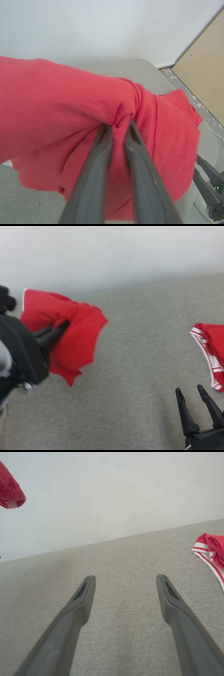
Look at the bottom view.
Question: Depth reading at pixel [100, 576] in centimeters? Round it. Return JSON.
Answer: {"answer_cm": 29}

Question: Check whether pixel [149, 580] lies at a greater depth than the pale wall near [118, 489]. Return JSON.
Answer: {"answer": false}

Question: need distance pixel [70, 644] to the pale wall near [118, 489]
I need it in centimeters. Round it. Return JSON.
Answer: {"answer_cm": 57}

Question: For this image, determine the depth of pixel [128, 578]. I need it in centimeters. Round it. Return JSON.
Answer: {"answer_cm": 26}

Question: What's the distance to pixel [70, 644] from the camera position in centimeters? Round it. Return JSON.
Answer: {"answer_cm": 7}

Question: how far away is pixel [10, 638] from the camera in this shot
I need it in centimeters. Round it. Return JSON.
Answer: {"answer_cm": 23}

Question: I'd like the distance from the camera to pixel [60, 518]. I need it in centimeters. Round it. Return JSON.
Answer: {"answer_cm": 63}

